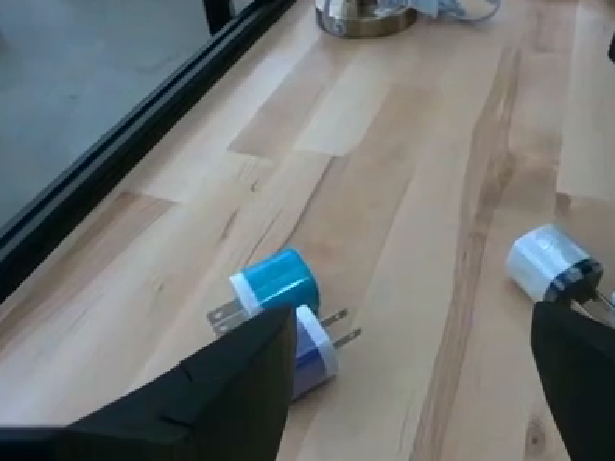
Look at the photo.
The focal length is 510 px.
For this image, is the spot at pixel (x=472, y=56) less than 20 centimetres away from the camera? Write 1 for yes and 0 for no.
0
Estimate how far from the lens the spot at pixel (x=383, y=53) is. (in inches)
16.8 inches
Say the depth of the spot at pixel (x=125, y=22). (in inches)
99.5 inches
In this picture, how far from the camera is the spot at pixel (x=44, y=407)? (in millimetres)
245 millimetres
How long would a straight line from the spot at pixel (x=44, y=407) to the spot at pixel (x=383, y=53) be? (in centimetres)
34.7 centimetres
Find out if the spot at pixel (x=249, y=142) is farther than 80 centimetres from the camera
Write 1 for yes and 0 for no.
0
